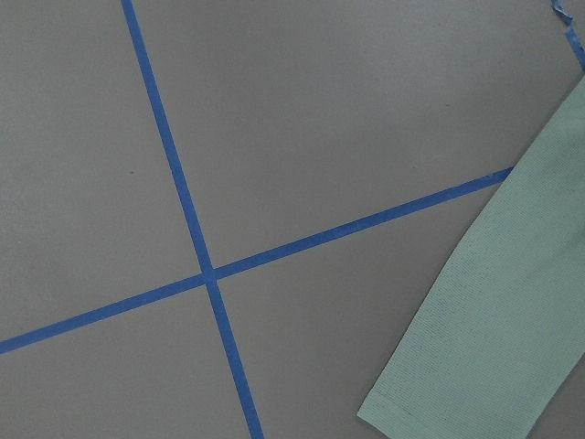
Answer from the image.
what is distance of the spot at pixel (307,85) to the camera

roughly 40.0 centimetres

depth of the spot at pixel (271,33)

roughly 41.0 centimetres

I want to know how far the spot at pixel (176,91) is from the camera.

roughly 39.9 centimetres

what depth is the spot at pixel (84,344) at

roughly 35.5 centimetres

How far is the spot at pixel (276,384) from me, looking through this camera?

roughly 34.9 centimetres

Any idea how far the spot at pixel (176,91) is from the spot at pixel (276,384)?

roughly 27.8 centimetres

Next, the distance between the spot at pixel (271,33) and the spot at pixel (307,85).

roughly 6.5 centimetres

